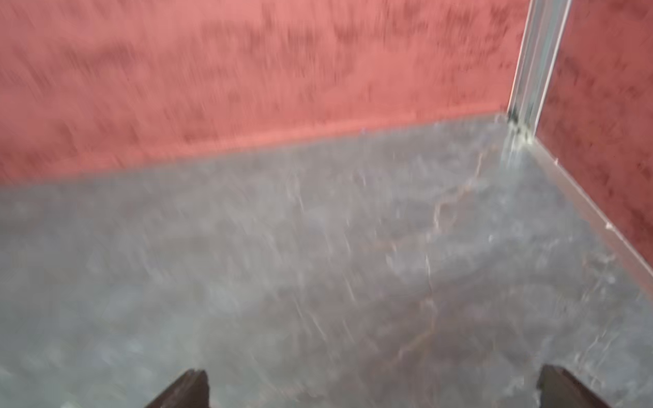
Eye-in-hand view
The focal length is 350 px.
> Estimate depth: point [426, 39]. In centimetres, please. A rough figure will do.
Close to 43 cm.
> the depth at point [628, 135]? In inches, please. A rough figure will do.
I'd say 13 in.
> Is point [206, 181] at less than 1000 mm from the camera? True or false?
true
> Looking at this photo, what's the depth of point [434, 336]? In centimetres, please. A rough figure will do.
The camera is 27 cm from point [434, 336].
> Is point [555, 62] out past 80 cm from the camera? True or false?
false
